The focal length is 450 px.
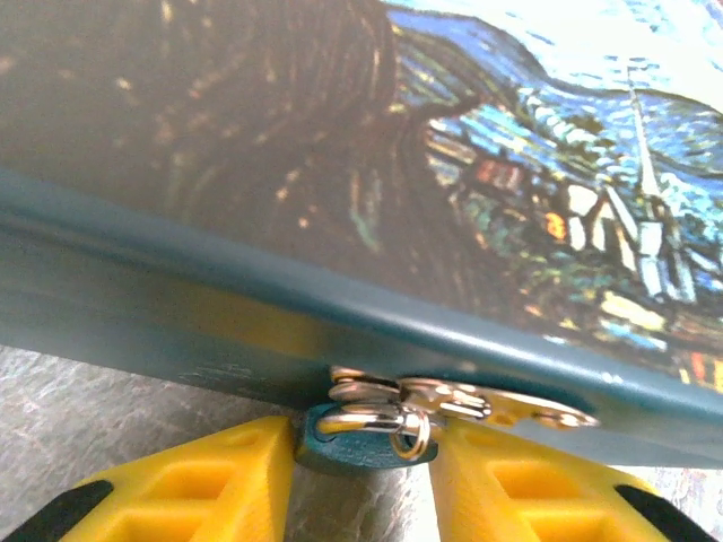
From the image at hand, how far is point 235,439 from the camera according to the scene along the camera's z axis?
3.10 inches

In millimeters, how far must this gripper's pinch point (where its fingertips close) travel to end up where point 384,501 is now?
20

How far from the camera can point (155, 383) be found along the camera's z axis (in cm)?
9.2

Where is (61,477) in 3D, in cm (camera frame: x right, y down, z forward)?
(-5.4, 3.8, 8.1)

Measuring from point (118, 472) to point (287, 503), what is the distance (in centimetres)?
3.2

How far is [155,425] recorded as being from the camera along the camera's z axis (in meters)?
0.089

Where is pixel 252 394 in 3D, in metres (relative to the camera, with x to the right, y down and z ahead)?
(-0.021, 0.025, 0.091)

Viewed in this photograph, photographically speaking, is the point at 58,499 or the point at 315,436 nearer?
the point at 58,499

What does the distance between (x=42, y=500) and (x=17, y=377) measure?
23 millimetres

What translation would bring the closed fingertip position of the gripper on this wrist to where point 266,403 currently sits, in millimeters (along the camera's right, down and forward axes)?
(-21, -6, 5)

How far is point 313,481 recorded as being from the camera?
0.318 ft

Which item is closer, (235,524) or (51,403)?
(235,524)

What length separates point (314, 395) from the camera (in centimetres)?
8.3

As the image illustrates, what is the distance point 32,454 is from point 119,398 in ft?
0.053

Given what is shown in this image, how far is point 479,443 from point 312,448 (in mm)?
31

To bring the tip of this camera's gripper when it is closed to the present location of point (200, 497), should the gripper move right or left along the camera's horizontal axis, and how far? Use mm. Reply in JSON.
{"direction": "left", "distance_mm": 27}

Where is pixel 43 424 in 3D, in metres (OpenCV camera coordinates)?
(-0.058, 0.028, 0.082)

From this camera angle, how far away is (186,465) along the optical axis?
7.1 cm

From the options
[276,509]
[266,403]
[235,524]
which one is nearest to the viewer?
[235,524]

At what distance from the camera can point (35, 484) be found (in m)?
0.079

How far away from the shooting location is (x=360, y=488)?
100 mm

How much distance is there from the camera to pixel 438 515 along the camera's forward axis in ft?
0.276

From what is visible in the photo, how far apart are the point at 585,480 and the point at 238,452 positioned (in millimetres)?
54

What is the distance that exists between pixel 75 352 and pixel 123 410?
1.5 centimetres

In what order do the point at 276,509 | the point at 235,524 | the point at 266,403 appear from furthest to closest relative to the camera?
the point at 266,403
the point at 276,509
the point at 235,524

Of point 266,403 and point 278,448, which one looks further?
point 266,403
